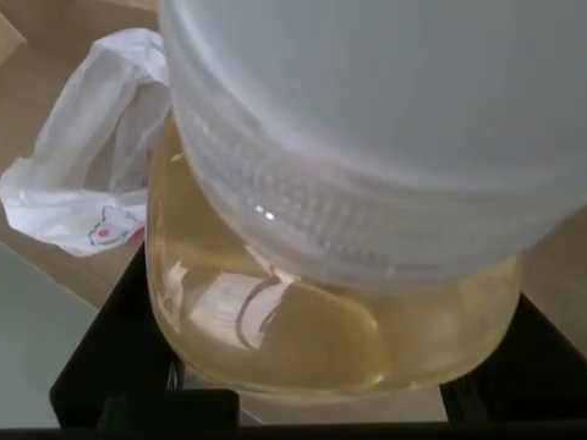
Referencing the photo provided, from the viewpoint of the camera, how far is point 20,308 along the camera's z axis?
1.31m

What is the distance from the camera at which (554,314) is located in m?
0.40

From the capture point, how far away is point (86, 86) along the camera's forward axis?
55.4 cm

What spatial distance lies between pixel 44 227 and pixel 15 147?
24.9cm

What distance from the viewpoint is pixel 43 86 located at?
26.51 inches

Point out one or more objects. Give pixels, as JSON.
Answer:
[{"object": "bottle", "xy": [323, 293]}]

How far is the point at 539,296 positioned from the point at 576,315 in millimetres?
33

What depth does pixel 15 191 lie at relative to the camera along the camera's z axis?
0.43 meters

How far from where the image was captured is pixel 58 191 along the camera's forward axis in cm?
43.4

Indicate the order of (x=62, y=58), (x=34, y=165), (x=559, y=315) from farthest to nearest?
1. (x=62, y=58)
2. (x=34, y=165)
3. (x=559, y=315)

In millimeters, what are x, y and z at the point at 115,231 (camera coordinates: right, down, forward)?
(-217, 14, 470)

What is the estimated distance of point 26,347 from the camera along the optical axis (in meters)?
1.25

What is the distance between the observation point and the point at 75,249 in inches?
19.22

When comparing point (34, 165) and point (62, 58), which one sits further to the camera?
point (62, 58)

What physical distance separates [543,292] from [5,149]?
30.36 inches

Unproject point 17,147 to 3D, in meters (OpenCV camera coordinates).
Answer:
(-0.452, -0.120, 0.616)

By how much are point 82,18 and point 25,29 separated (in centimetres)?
10.8

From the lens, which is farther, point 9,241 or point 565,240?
point 9,241
